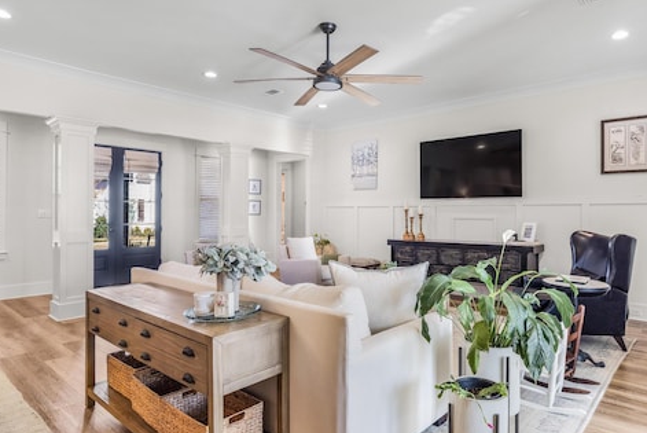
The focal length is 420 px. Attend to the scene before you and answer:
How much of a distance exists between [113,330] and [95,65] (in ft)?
11.6

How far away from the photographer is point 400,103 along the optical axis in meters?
5.98

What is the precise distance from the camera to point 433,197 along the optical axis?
19.5 ft

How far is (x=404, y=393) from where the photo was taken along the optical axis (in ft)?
6.43

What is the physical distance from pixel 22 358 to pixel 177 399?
7.36ft

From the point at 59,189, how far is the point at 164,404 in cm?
383

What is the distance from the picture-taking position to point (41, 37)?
4121 millimetres

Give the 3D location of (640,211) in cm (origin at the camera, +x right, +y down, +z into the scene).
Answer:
(341, -6, 420)

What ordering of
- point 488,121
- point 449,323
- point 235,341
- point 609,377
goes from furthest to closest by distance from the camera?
point 488,121 > point 609,377 > point 449,323 > point 235,341

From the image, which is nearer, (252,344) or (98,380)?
(252,344)

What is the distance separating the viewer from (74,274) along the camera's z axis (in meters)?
5.00

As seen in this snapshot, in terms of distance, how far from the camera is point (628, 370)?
2907 millimetres

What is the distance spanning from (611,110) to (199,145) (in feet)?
19.5

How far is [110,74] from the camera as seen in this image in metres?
5.09

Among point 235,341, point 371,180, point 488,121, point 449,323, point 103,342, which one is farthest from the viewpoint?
point 371,180

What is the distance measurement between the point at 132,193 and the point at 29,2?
11.7 ft

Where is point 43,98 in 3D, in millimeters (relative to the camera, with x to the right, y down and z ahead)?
(-2926, -1241, 4784)

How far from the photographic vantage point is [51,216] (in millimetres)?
6312

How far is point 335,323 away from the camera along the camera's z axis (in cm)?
168

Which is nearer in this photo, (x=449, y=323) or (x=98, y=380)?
(x=449, y=323)

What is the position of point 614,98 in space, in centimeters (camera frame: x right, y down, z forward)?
(324, -131, 440)

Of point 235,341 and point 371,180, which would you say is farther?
point 371,180

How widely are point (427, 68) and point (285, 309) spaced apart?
3.53 meters
